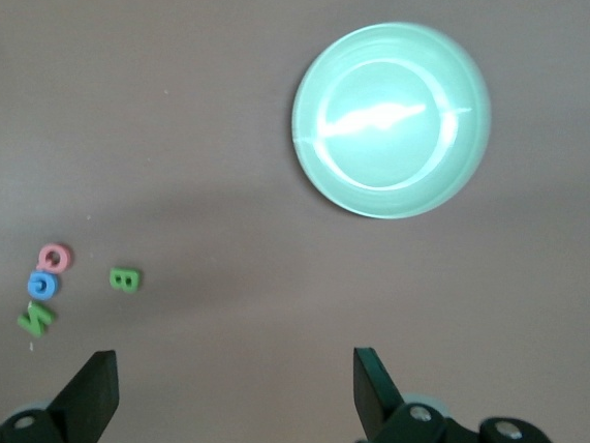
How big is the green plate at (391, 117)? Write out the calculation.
Physical size ≈ 20.8 cm
Edges: (292, 120), (489, 120)
Size in the image = 489 - 292 = 197 px
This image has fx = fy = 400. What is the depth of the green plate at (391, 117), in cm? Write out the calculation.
Depth = focal length · physical size / size in the image = 400 · 20.8 / 197 = 42.2 cm
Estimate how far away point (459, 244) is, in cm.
45.1
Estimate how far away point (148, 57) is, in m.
0.432
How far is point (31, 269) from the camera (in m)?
0.460
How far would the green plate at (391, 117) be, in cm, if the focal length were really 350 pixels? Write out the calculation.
Depth = focal length · physical size / size in the image = 350 · 20.8 / 197 = 37.0 cm
